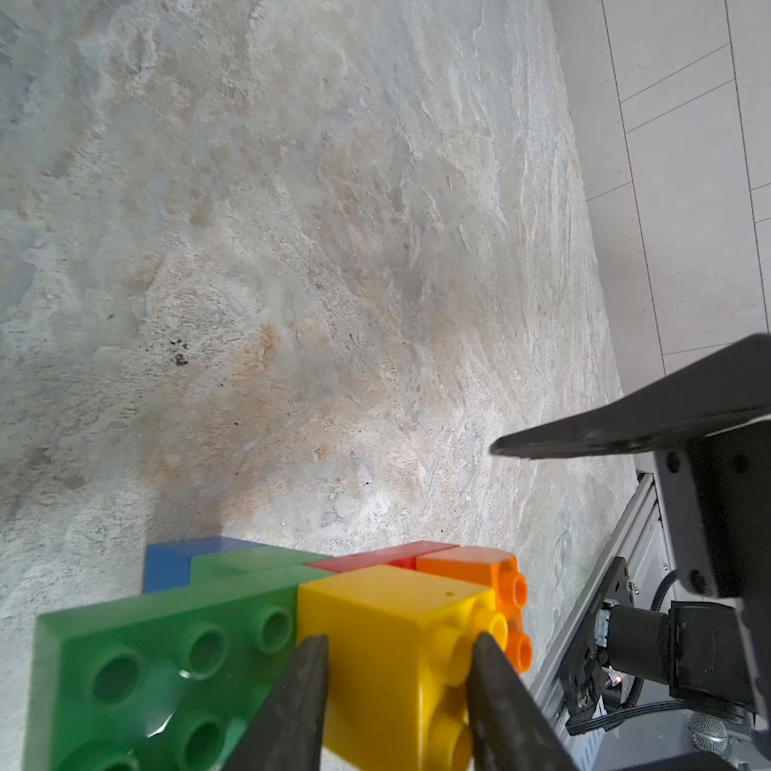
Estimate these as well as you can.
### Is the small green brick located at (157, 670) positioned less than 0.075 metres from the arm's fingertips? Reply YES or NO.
YES.

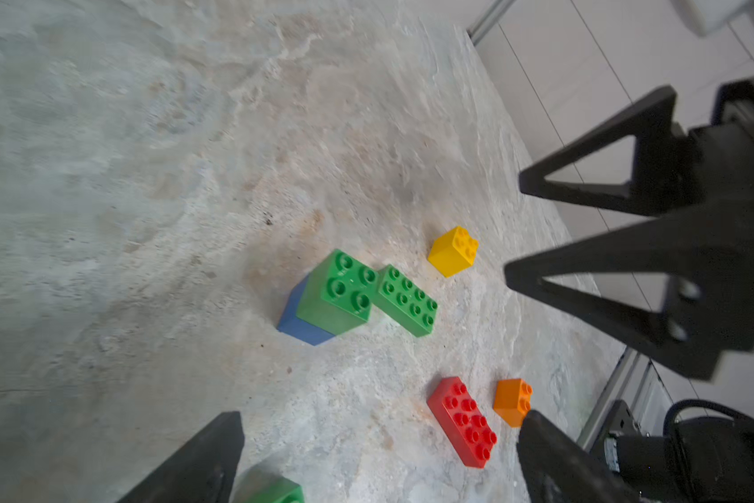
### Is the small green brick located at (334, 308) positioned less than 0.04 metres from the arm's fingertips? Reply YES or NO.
NO.

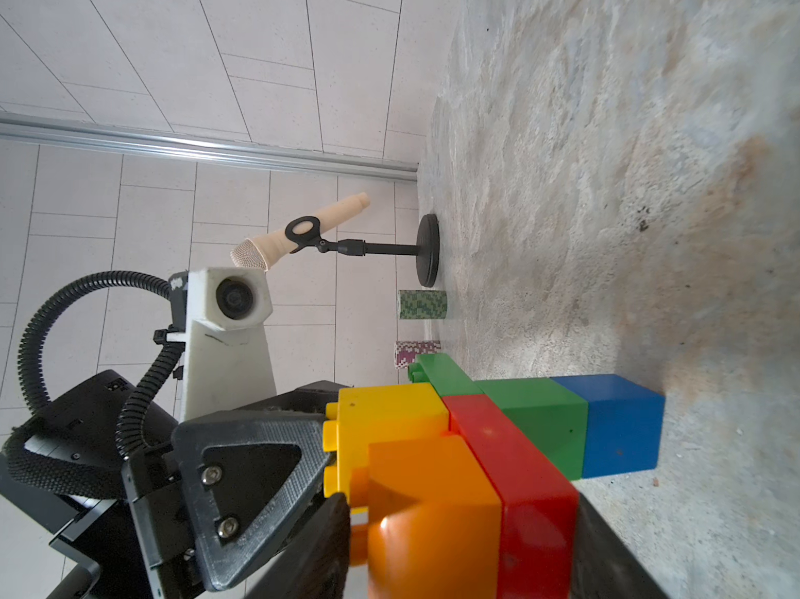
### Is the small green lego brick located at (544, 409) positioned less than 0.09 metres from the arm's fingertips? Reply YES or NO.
YES.

